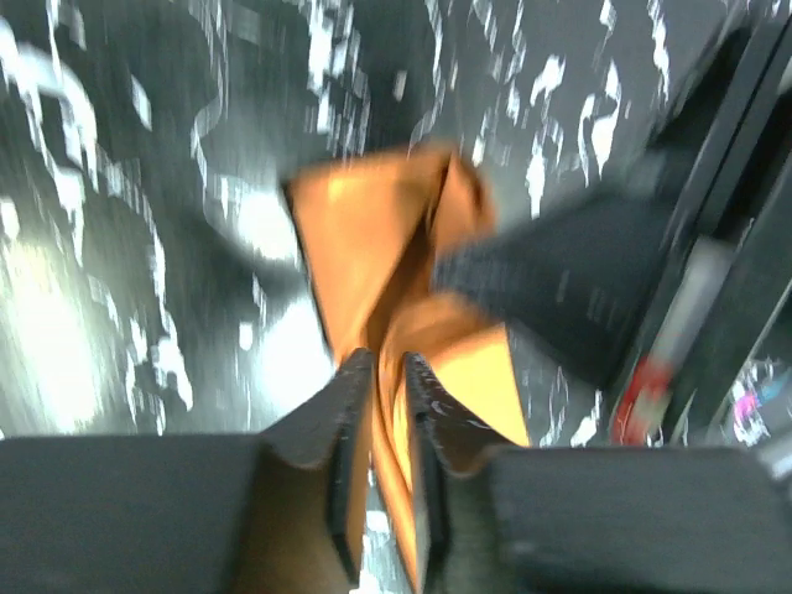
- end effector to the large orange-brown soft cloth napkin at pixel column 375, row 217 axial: 2.8 inches
